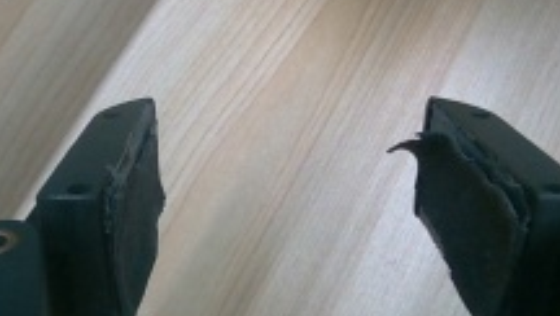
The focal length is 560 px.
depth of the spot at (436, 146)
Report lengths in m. Looks like 0.102 m.
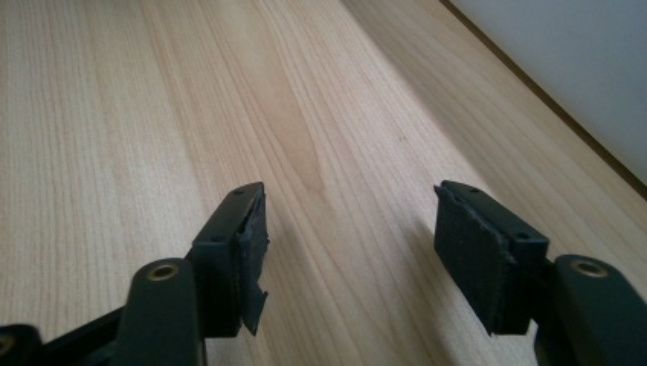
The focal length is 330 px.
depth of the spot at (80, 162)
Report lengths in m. Looks like 0.123 m.
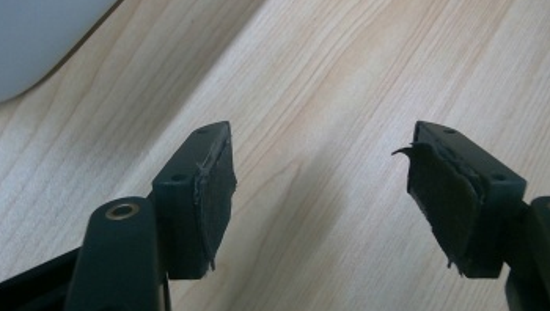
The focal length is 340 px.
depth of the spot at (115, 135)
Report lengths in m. Looks like 0.132 m.
